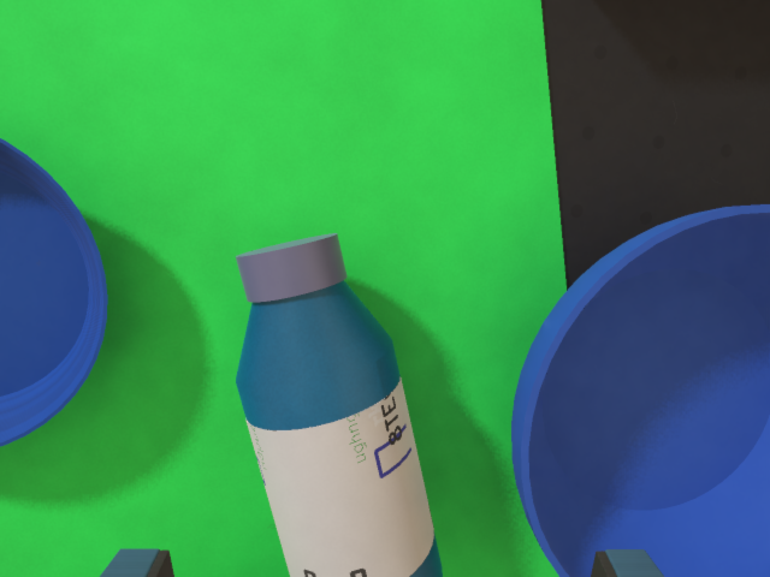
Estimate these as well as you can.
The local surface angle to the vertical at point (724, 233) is 34 deg.
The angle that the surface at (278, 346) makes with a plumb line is 56 deg.
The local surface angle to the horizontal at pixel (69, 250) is 0 deg.
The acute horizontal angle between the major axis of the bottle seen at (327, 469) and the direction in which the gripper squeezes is 78 deg.
